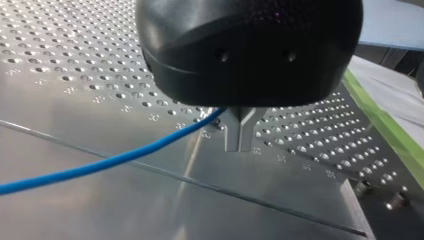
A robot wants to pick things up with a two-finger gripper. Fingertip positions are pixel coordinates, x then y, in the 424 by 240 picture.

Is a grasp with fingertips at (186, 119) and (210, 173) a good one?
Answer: Yes

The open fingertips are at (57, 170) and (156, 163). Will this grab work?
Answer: No

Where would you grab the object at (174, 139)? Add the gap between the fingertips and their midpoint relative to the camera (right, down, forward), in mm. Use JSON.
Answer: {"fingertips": [[123, 128], [160, 187]], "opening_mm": 54, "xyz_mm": [-44, 15, 176]}

